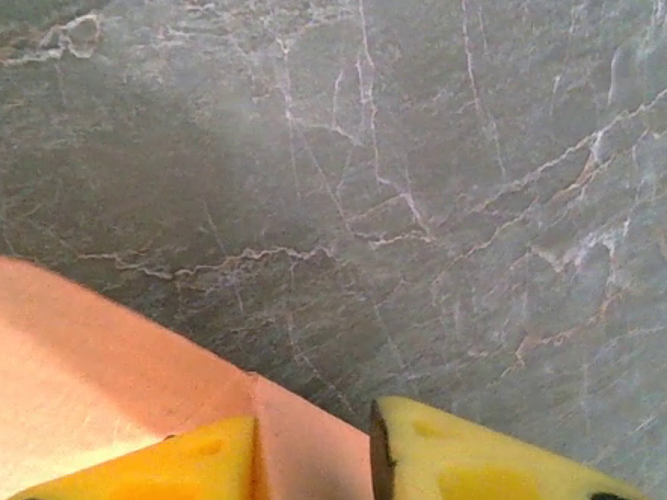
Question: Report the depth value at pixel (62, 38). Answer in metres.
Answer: 0.08

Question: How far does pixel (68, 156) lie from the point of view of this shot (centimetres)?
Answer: 9

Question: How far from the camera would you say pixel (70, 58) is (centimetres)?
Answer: 9

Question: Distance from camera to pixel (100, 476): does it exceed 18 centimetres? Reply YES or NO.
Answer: NO

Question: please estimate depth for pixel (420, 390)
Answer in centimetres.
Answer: 15

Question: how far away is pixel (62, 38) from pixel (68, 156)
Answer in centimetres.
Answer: 2

